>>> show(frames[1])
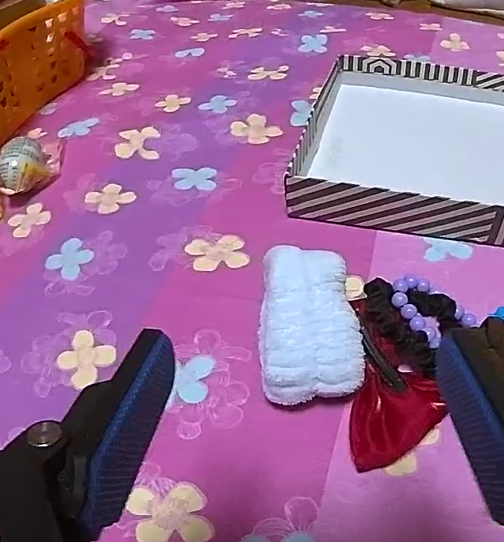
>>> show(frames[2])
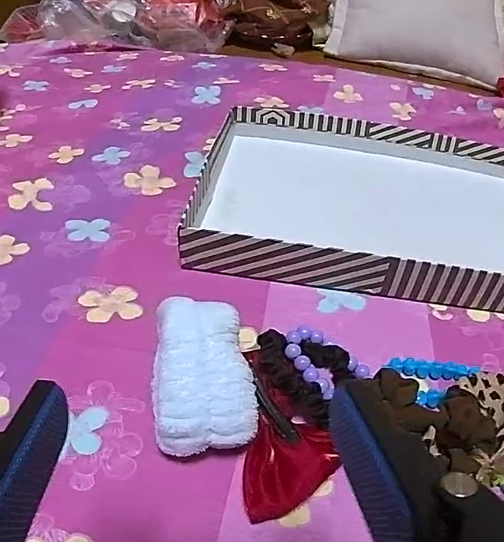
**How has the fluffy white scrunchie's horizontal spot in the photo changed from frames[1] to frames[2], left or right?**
left

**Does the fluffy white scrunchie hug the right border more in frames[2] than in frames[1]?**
no

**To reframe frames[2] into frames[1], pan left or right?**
left

